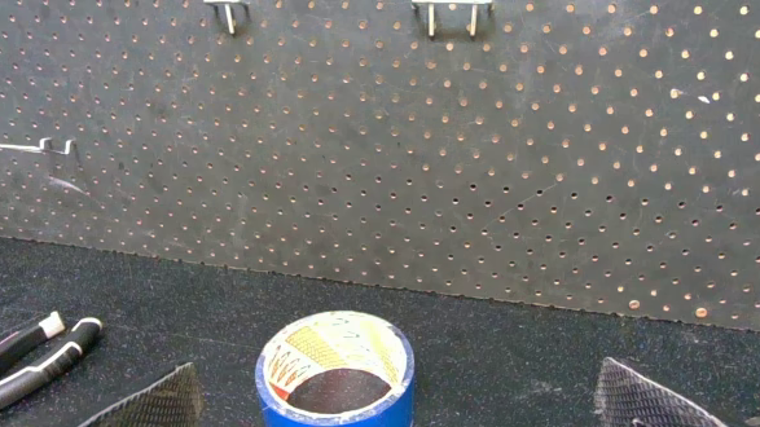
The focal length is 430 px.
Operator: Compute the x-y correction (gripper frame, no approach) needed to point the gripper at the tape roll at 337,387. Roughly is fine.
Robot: The gripper should go 5 centimetres to the left and 16 centimetres down.
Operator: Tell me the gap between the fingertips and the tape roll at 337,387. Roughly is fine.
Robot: Close to 21 centimetres.
